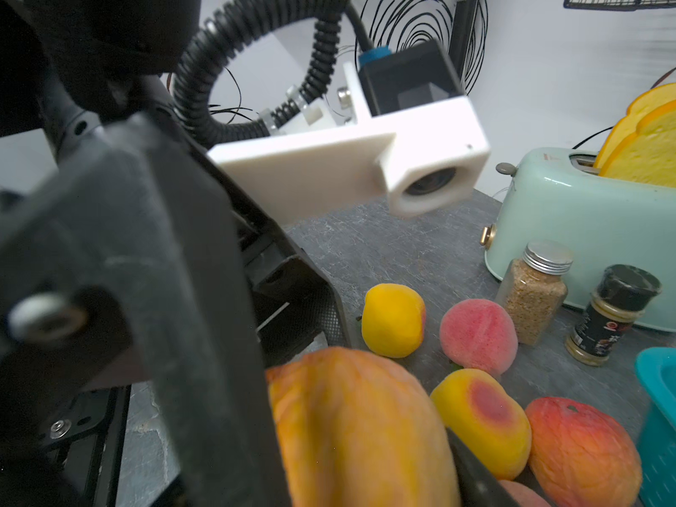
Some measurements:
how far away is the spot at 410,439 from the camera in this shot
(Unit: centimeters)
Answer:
approx. 6.6 centimeters
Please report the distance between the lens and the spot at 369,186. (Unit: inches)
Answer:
approx. 4.1 inches
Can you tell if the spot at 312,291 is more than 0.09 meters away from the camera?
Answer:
yes
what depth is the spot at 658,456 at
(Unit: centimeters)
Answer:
approx. 20.8 centimeters
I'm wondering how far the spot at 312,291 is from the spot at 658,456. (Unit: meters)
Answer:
approx. 0.278 meters
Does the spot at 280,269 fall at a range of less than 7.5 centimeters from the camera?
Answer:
no
